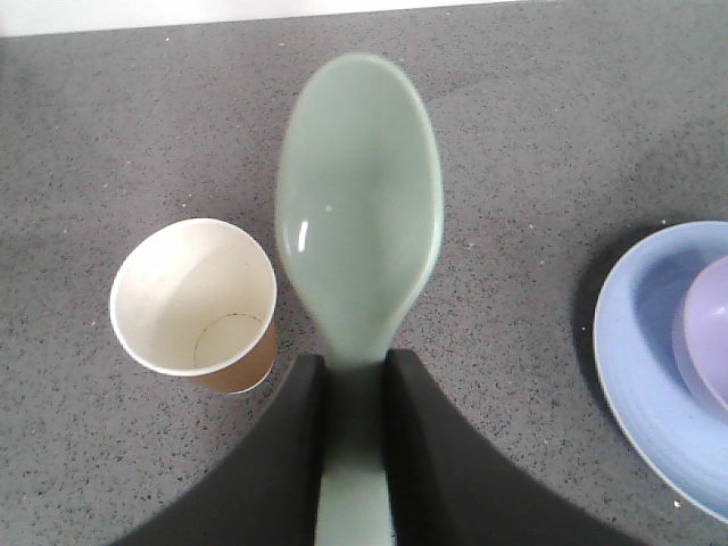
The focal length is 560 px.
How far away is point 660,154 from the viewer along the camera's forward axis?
0.501 m

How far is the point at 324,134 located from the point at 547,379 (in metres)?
0.343

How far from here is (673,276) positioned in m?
0.433

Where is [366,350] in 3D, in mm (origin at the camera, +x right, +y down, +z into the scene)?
(3, 21, 116)

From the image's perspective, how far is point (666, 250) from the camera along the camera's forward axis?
0.432m

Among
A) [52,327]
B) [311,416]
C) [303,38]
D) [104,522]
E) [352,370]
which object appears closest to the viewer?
[311,416]

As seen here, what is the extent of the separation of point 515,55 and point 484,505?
21.81 inches

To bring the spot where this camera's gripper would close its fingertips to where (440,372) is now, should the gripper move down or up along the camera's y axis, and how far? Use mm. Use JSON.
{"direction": "down", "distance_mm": 62}

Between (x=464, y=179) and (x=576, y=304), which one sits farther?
(x=464, y=179)

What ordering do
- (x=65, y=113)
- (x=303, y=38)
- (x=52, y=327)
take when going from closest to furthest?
(x=52, y=327)
(x=65, y=113)
(x=303, y=38)

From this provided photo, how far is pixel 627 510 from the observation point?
37.2cm

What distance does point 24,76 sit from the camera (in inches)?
20.99

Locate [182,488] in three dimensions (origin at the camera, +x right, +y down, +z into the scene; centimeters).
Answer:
(-11.4, 16.2, 37.8)

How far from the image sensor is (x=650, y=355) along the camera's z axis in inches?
16.14

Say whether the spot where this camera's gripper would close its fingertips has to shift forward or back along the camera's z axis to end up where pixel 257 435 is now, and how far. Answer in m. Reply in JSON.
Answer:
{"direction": "back", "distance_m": 0.037}

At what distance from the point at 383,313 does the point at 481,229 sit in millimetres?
363

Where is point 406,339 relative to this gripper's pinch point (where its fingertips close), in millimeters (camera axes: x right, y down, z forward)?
(42, 40, 302)

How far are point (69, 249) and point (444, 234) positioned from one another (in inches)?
12.04

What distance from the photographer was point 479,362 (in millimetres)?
415

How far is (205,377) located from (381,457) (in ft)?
0.676

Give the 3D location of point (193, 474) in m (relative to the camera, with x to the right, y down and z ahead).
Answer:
(-0.107, 0.155, 0.382)

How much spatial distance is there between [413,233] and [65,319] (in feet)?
1.281

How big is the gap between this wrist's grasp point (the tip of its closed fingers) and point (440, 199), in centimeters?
4.5

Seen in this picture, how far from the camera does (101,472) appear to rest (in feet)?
1.254

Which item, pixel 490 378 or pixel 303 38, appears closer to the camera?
pixel 490 378

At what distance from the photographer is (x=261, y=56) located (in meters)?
0.548

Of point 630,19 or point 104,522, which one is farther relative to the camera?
point 630,19
